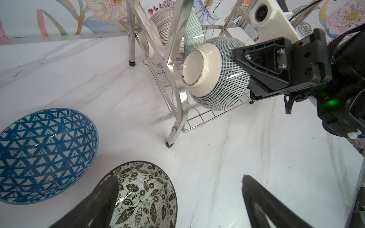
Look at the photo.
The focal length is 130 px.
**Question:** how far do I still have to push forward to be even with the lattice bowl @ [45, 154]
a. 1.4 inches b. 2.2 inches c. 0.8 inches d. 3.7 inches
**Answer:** d

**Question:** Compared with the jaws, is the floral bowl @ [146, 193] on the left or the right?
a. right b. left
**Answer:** b

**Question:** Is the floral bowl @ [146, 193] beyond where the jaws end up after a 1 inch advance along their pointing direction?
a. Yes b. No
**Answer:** a

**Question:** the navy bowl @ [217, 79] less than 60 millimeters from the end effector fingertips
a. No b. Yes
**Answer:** a

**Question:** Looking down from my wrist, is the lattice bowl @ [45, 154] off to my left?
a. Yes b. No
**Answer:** a

